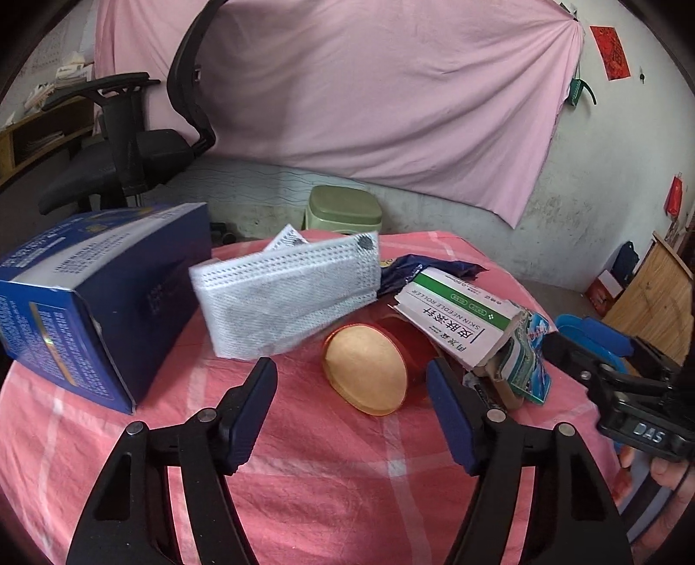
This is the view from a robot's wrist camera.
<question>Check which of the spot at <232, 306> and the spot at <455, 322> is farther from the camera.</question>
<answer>The spot at <455, 322>.</answer>
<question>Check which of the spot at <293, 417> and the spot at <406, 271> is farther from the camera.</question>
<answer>The spot at <406, 271>.</answer>
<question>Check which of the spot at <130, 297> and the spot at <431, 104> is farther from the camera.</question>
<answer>The spot at <431, 104>.</answer>
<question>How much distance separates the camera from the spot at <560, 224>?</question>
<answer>Approximately 1060 mm.</answer>
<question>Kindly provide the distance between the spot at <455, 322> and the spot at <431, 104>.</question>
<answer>Approximately 861 mm.</answer>
